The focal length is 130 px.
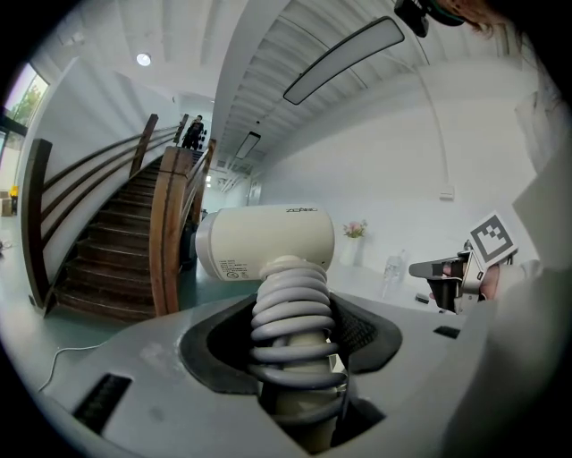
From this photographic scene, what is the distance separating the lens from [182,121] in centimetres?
294.1

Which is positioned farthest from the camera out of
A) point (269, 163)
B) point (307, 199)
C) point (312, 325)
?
point (269, 163)

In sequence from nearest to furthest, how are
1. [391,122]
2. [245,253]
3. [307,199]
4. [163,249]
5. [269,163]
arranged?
[245,253]
[163,249]
[391,122]
[307,199]
[269,163]

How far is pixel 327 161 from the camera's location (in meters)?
1.363

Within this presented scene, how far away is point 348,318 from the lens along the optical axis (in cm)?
7.2

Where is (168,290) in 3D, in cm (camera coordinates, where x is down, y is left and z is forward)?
(38.4, 73.5, 62.3)

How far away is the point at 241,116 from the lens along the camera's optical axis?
1.808 metres

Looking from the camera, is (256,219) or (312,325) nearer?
(312,325)

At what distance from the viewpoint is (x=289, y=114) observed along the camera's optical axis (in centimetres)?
166.9

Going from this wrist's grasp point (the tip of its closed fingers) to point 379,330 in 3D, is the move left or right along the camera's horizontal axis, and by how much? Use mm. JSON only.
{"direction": "right", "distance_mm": 37}

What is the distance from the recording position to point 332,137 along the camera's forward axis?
133.0 centimetres

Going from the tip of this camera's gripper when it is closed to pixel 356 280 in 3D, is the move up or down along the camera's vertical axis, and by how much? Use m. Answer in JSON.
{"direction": "down", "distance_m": 0.220}

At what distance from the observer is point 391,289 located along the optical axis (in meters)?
0.545

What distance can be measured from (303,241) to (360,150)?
4.347 ft

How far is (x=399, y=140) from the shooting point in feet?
2.402

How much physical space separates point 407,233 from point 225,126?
310.5 centimetres

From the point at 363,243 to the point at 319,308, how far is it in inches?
40.53

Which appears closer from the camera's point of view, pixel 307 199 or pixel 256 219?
pixel 256 219

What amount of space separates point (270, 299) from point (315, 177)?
1.584 meters

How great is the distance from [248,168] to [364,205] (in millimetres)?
3777

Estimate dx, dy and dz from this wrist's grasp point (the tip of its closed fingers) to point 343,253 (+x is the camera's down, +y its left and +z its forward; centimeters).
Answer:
(12.4, -37.4, 77.2)

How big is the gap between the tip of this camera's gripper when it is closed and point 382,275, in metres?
0.912

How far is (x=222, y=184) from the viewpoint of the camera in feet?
13.814

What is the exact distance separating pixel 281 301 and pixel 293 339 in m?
0.025

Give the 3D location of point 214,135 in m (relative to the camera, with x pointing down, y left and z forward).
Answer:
(-1.789, 1.414, 2.118)

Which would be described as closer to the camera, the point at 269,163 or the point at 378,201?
the point at 378,201

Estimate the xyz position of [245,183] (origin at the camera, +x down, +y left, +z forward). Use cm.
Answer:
(-142.8, 138.2, 413.1)
